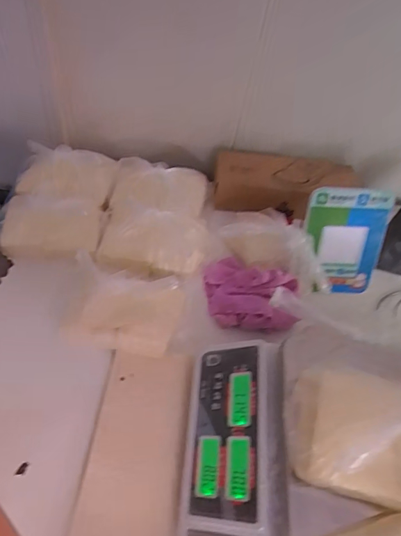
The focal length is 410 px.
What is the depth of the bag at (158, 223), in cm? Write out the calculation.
Endpoints: (145, 160), (145, 275)
True size ~ 18.2 cm
Apparent size = 275 - 160 = 115 px
Depth = focal length * true size / apparent size = 410 * 18.2 / 115 = 64.9 cm
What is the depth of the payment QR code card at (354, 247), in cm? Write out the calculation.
Endpoints: (347, 187), (347, 293)
True size ~ 15.3 cm
Apparent size = 293 - 187 = 106 px
Depth = focal length * true size / apparent size = 410 * 15.3 / 106 = 59.2 cm
